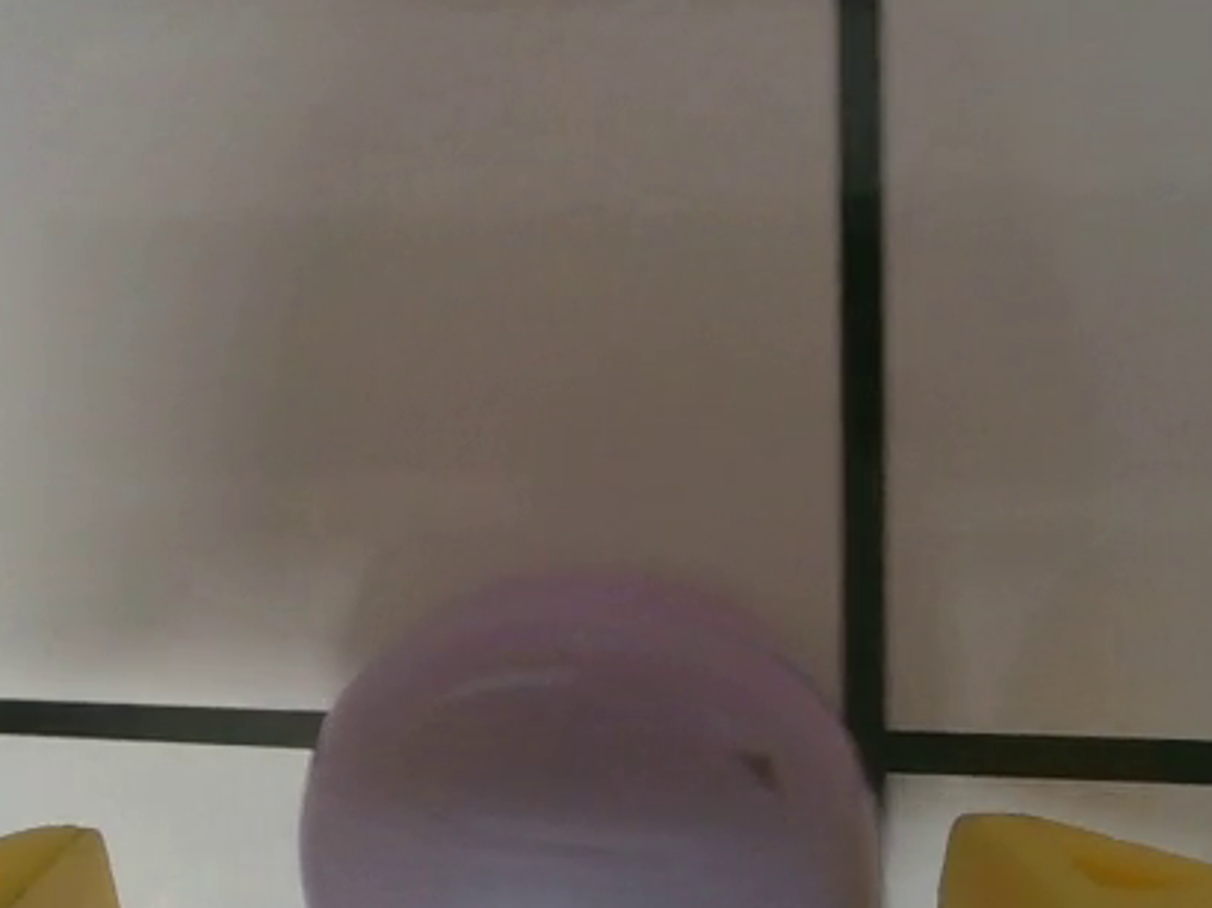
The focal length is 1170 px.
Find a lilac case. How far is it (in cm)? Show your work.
Location: (592, 871)
Endpoints: (303, 860), (876, 860)
Apparent span = 876 - 303 = 573 px
Real span: about 4.8 cm
Distance from the camera = focal length * real span / apparent span = 1170 * 4.8 / 573 = 9.8 cm
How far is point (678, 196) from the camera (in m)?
0.104
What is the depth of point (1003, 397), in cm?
10.0
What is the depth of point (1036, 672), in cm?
10.2
